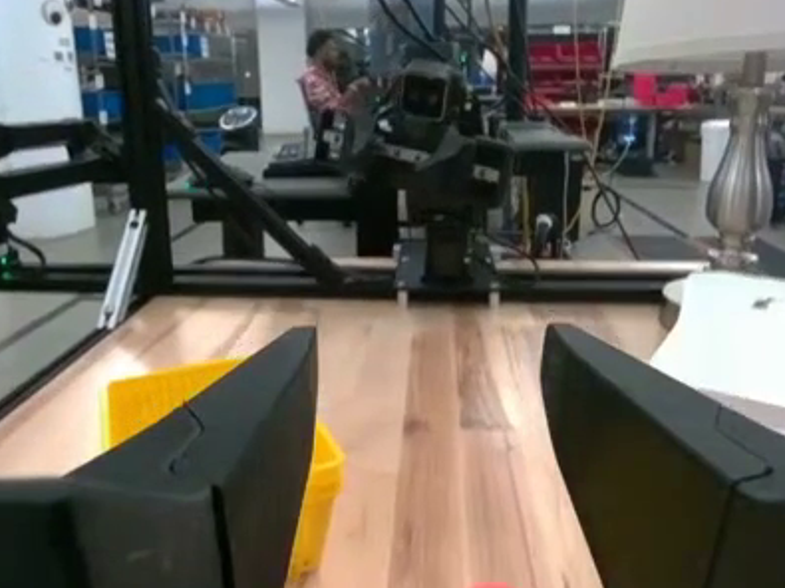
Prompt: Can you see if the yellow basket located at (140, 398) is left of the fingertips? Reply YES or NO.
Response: YES

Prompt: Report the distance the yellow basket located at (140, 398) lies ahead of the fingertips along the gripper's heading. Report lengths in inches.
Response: 10.5

